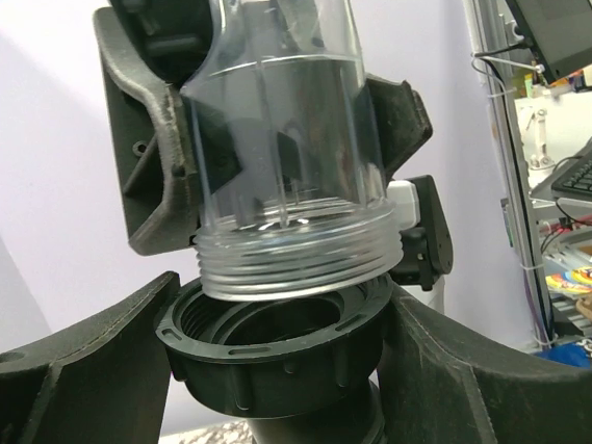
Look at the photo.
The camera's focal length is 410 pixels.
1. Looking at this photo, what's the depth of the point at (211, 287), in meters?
0.100 meters
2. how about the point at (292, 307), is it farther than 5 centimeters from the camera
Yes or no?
yes
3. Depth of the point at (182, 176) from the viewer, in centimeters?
8.6 centimeters
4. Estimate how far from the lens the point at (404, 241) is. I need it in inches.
19.6 inches
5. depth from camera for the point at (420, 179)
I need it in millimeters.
480 millimeters
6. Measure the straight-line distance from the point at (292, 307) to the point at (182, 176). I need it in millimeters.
64 millimeters
